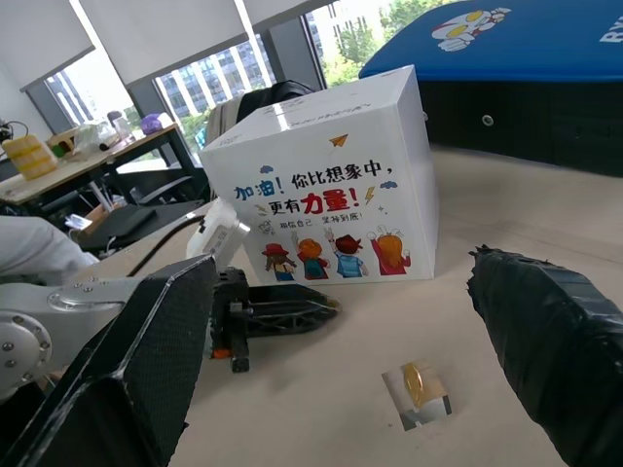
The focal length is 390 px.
[request] Does pixel (370, 387) fall at a range of less than 18 inches from the camera?
A: No
B: Yes
[reply] B: Yes
[request] Which object has the greater depth, pixel (403, 437) or pixel (568, 224)?
A: pixel (403, 437)
B: pixel (568, 224)
[reply] B: pixel (568, 224)
[request] Depth estimate for pixel (144, 416), please.
A: 7.2 inches
B: 2.5 inches
C: 4.2 inches
D: 12.2 inches
[reply] B: 2.5 inches
[request] please estimate depth for pixel (287, 293)
A: 5.7 inches
B: 56.4 inches
C: 12.2 inches
D: 26.2 inches
[reply] C: 12.2 inches
[request] How far away from the viewer does pixel (560, 426) sit?
A: 2.7 inches
B: 0.3 inches
C: 0.6 inches
D: 1.3 inches
[reply] A: 2.7 inches
[request] Depth estimate for pixel (413, 273), please.
A: 6.9 inches
B: 21.0 inches
C: 12.0 inches
[reply] C: 12.0 inches
